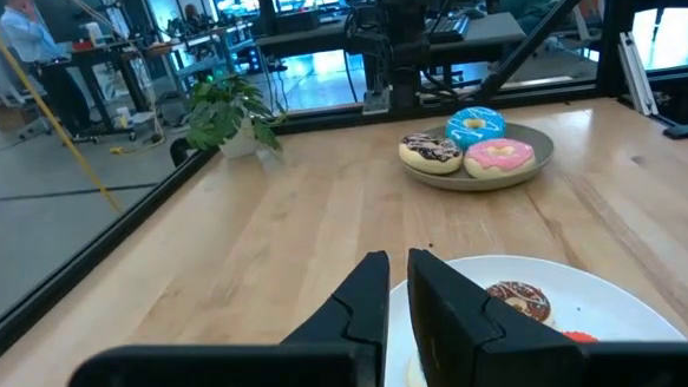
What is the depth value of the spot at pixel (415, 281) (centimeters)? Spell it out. nine centimetres
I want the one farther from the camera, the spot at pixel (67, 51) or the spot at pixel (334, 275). the spot at pixel (67, 51)
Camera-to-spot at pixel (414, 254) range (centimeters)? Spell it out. ten centimetres
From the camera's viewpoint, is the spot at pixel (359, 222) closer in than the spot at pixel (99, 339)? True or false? false
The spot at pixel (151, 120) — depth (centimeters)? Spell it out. four hundred twenty-four centimetres
